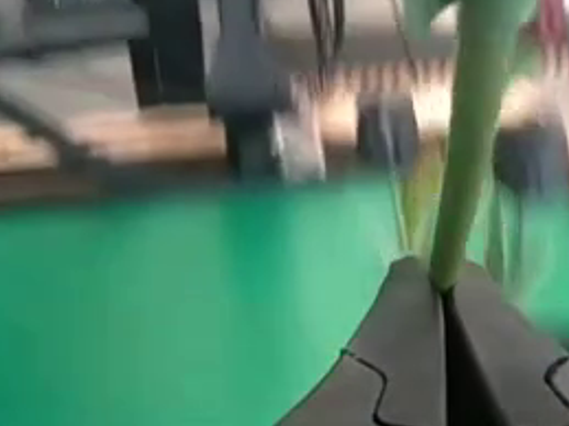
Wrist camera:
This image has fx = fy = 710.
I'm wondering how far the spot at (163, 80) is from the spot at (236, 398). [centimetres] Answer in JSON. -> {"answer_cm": 65.9}
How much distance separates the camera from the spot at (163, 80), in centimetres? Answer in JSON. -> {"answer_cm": 114.3}
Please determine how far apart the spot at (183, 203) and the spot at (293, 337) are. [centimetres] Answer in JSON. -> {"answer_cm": 23.9}
